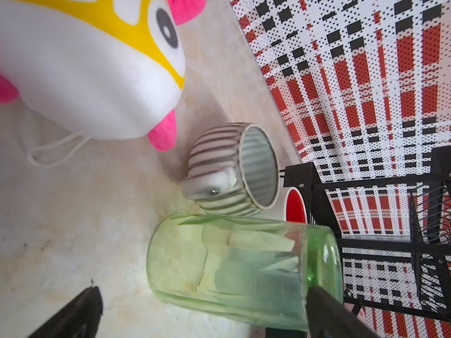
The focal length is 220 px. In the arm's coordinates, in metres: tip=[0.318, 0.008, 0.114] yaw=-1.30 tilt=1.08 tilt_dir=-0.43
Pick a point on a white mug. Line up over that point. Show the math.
White mug: at (231, 181)
Going straight down, the gripper lands at: (94, 276)
Error right in the image ~ 0.076 m
Error up in the image ~ 0.069 m
Image right, in the arm's axes = (cos(yaw), sin(yaw)) = (cos(-1.30), sin(-1.30)) = (0.267, -0.964)
Image up, in the arm's axes = (-sin(yaw), cos(yaw)) = (0.964, 0.267)
Move = error right * image right + error up * image up = 0.076 * (0.267, -0.964) + 0.069 * (0.964, 0.267) = (0.087, -0.055) m
New position = tip + move = (0.318, 0.008) + (0.087, -0.055) = (0.405, -0.047) m
Length of the move = sqrt(0.087**2 + (-0.055)**2) = 0.103 m
Lined up to begin with (within 0.02 m)? 0.103 >= 0.02, so no
